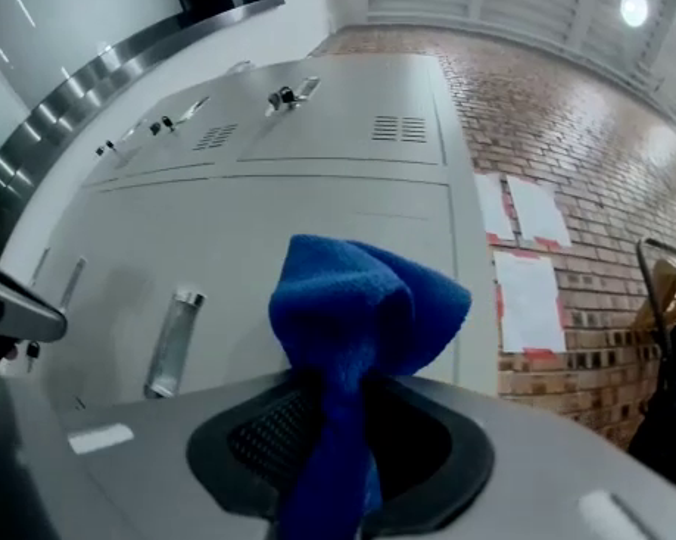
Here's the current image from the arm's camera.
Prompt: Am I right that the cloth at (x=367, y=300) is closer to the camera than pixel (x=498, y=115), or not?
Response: Yes

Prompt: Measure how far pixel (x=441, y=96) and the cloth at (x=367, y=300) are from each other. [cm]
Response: About 38.9 cm

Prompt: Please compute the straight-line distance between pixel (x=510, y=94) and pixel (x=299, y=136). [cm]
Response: About 181.5 cm

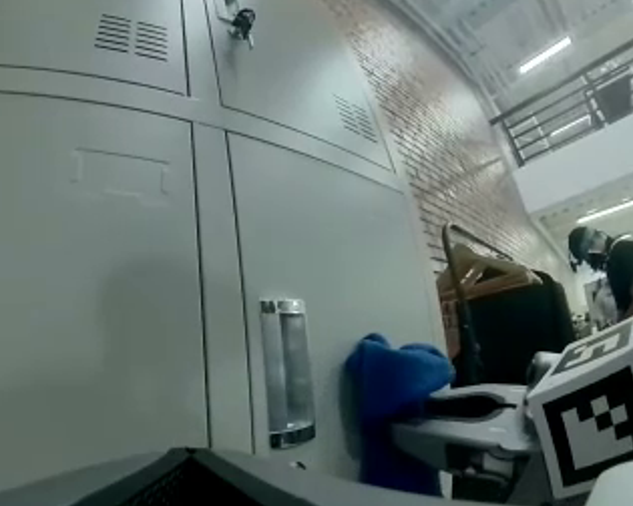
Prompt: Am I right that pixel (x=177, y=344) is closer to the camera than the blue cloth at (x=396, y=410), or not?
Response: Yes

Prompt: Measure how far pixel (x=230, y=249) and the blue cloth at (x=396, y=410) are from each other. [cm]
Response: About 17.6 cm

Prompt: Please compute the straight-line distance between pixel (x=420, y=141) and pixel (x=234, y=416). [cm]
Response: About 261.6 cm

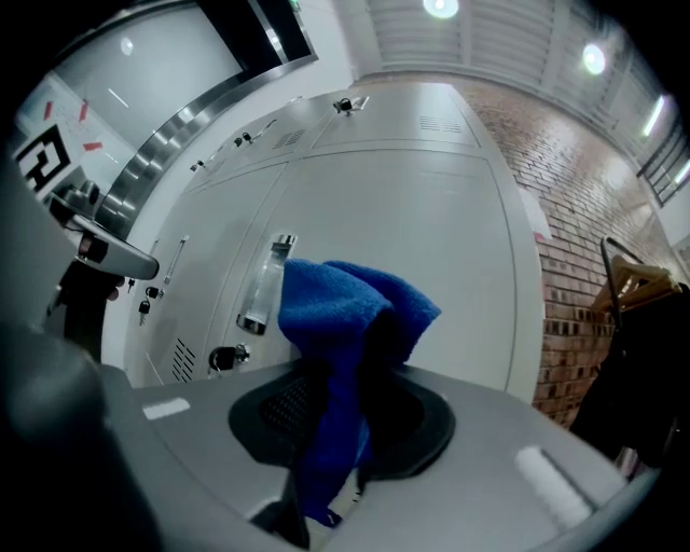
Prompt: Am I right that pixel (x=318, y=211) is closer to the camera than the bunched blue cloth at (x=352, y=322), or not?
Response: No

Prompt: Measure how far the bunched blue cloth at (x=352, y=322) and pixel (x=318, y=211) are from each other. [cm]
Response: About 13.5 cm

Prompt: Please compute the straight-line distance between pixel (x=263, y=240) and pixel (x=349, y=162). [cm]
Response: About 15.1 cm

